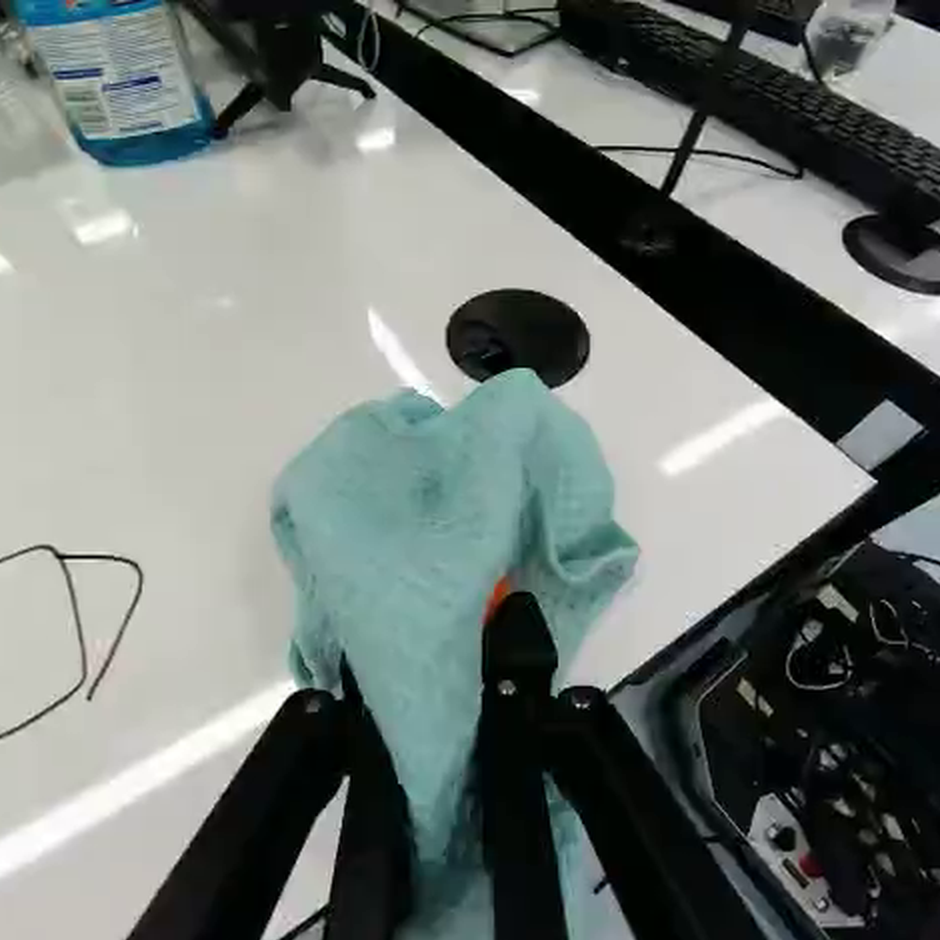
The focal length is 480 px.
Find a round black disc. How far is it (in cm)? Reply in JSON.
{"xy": [515, 333], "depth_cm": 29.8}
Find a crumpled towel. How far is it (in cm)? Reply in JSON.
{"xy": [431, 511], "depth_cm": 15.1}
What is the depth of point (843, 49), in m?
0.428
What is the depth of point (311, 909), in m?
0.163
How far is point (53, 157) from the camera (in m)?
0.398
